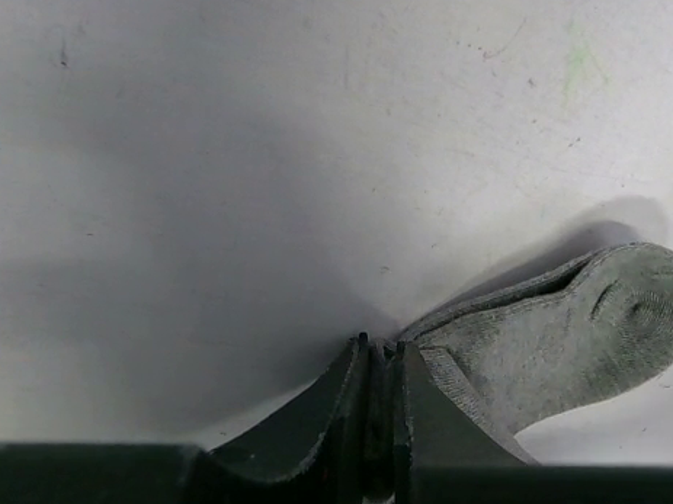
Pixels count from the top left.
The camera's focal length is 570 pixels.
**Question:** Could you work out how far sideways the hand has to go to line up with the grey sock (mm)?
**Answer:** right by 55

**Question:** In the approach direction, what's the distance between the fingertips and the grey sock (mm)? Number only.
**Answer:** 26

